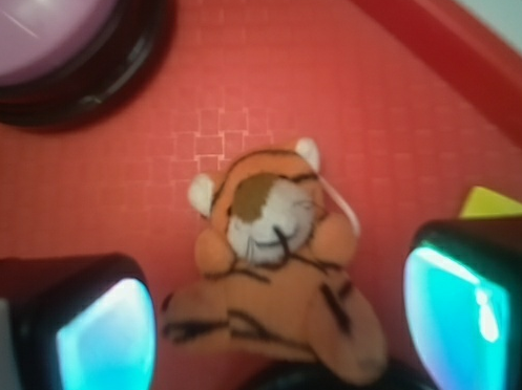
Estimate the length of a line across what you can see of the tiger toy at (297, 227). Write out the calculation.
True size ≈ 6.0 cm
Edge pixels: (270, 358), (315, 143)
Apparent size = sqrt((315 - 270)^2 + (358 - 143)^2) = 220 px
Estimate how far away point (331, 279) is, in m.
0.083
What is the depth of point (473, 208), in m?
0.113
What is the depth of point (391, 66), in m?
0.125
